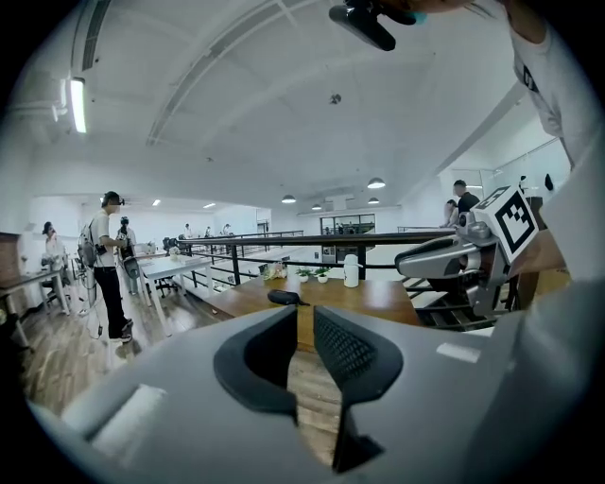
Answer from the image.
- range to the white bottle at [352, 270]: 29.4 in
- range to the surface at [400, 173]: 162.2 in
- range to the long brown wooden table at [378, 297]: 23.9 in
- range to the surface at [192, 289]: 82.8 in
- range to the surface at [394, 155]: 129.6 in
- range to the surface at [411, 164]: 137.9 in
